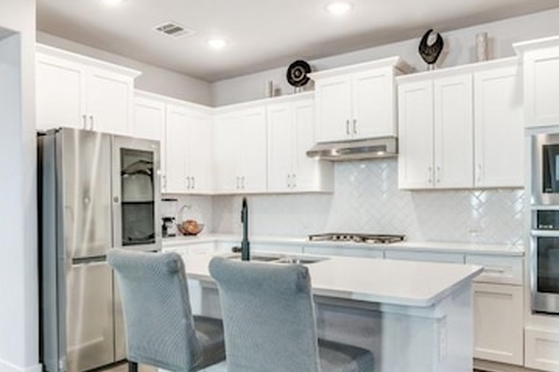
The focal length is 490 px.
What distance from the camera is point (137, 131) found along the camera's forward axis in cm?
470

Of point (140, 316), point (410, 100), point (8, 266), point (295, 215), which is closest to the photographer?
point (140, 316)

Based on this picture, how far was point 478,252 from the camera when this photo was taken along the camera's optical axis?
3.68 m

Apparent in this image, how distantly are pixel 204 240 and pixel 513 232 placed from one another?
288 centimetres

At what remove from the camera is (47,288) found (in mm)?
3548

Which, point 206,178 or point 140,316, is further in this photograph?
point 206,178

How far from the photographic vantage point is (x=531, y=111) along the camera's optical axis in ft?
11.8

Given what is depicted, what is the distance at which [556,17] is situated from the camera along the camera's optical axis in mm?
4069

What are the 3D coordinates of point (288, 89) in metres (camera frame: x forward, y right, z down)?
(5.48, 0.09, -1.05)

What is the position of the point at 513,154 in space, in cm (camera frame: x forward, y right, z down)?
(389, 177, -23)

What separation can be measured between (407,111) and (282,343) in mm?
3022

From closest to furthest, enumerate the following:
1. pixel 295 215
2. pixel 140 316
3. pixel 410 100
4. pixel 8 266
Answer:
pixel 140 316, pixel 8 266, pixel 410 100, pixel 295 215

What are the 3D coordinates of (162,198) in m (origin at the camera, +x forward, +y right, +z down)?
(5.39, -1.30, 0.14)

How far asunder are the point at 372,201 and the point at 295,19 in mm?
1843

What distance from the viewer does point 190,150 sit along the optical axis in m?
5.34

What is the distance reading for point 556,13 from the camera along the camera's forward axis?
4071 mm

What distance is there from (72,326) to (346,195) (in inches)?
111

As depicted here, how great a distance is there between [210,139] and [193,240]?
48.7 inches

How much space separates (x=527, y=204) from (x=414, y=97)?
130 centimetres

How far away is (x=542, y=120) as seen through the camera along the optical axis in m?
3.55

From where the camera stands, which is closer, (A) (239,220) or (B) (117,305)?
(B) (117,305)

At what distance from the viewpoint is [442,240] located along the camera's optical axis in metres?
4.42

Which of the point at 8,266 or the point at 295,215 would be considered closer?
the point at 8,266
